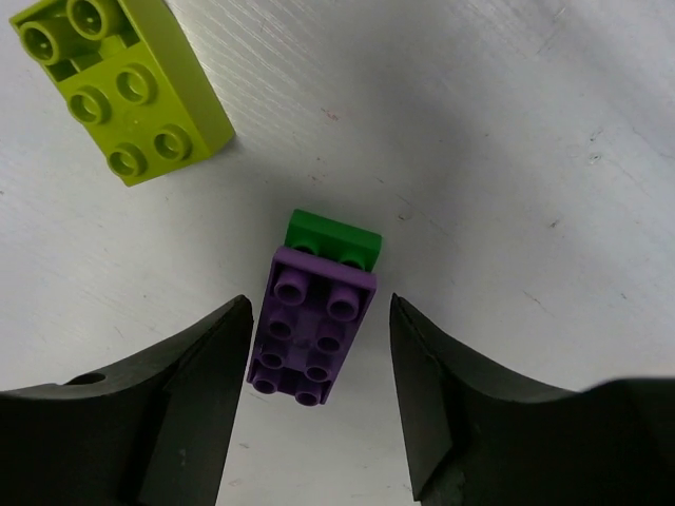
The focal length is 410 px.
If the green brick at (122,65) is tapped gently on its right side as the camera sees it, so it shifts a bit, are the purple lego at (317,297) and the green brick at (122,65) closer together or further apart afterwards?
Further apart

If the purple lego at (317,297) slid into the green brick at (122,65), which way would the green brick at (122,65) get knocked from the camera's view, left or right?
Left

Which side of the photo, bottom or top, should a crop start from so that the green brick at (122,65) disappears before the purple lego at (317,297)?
Top

